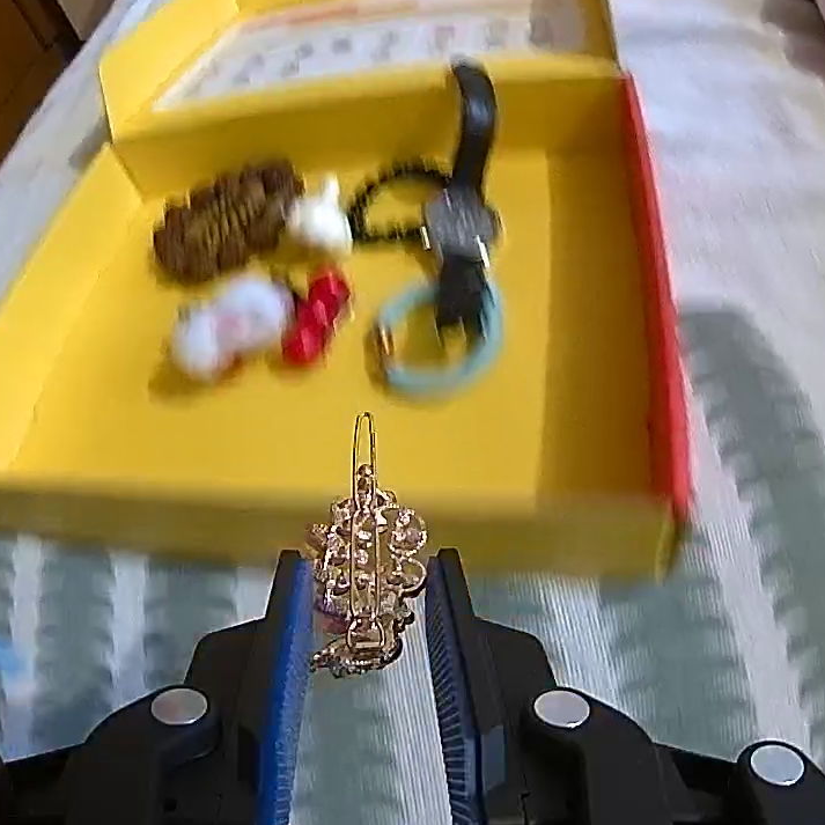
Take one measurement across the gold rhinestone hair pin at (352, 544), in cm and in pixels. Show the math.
True size ≈ 2.2 cm
Opposite edges: (306, 544), (427, 544)
Size in pixels = 427 − 306 = 121 px
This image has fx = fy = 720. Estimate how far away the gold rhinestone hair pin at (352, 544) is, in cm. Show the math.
Depth = focal length × true size / size in pixels = 720 × 2.2 / 121 = 13.1 cm
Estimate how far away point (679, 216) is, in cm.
33.5
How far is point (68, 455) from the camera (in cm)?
34.8
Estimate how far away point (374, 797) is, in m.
0.232
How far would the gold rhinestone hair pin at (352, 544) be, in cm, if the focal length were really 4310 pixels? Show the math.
Depth = focal length × true size / size in pixels = 4310 × 2.2 / 121 = 78.4 cm
